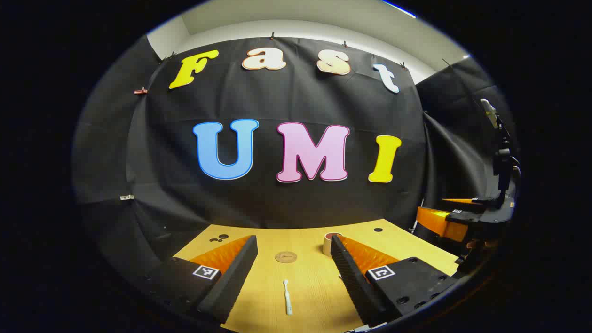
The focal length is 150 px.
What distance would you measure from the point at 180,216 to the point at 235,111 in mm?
706

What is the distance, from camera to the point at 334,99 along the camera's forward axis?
707mm

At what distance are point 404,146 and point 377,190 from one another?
364 mm

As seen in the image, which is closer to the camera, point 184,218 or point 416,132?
point 184,218

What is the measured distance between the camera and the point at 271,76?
66.9 centimetres

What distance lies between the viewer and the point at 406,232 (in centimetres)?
61.4

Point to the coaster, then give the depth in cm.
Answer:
(286,256), 50.5 cm

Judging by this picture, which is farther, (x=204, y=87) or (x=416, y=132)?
(x=416, y=132)

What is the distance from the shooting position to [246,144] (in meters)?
0.666

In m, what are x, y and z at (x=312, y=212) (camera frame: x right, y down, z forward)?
(0.091, 0.279, 0.763)

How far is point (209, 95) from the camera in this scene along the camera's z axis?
2.051 ft

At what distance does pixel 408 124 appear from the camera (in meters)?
0.748

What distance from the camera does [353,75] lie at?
2.324 ft

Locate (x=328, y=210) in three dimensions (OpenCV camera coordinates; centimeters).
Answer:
(17.6, 26.6, 77.0)

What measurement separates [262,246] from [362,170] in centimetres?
66.3

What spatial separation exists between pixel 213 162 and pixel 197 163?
0.097 metres

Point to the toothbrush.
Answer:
[287,297]

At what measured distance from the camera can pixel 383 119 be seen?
73.3 cm
